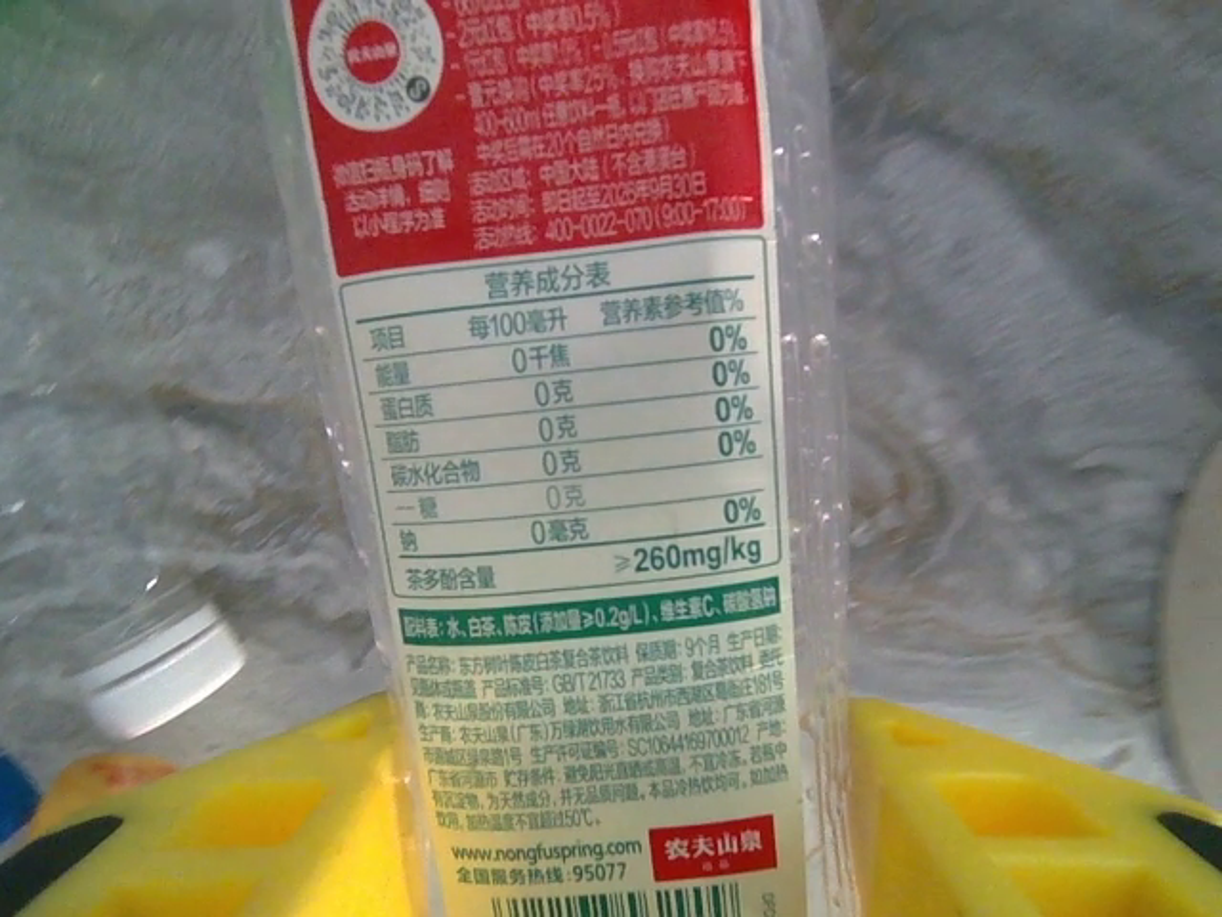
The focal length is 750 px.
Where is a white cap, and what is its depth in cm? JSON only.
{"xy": [157, 669], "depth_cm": 16.5}
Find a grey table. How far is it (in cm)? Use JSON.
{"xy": [1032, 419], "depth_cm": 25.7}
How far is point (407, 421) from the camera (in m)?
0.070
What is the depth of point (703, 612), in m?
0.071
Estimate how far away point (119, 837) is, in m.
0.061
